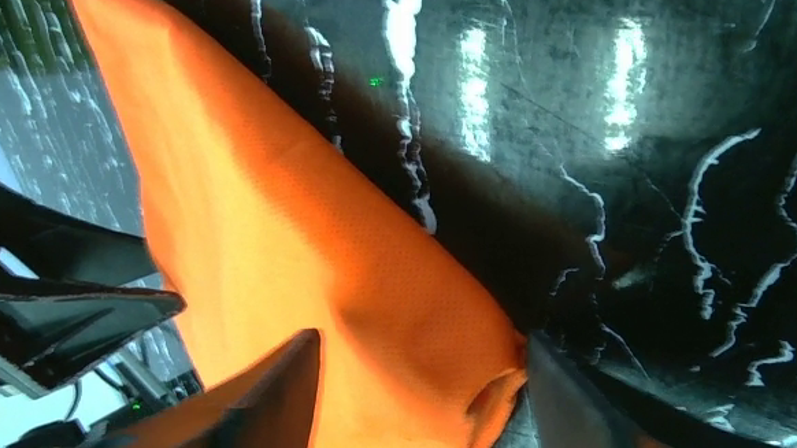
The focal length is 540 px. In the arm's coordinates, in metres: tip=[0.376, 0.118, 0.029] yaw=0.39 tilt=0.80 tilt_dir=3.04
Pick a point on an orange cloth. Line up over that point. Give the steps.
Orange cloth: at (273, 236)
Spot straight below the gripper: (422, 340)
Offset right in the image ≈ -0.052 m
Offset up in the image ≈ 0.019 m
Image right, in the arm's axes = (cos(yaw), sin(yaw)) = (cos(0.39), sin(0.39)) = (0.925, 0.380)
Image up, in the arm's axes = (-sin(yaw), cos(yaw)) = (-0.380, 0.925)
Move = offset right × image right + offset up × image up = -0.052 × (0.925, 0.380) + 0.019 × (-0.380, 0.925) = (-0.055, -0.002) m
New position = tip + move = (0.376, 0.118) + (-0.055, -0.002) = (0.321, 0.116) m
Distance to move = √((-0.055)² + (-0.002)²) = 0.055 m
Lined up before the move (within 0.02 m)? 0.055 ≥ 0.02, so no
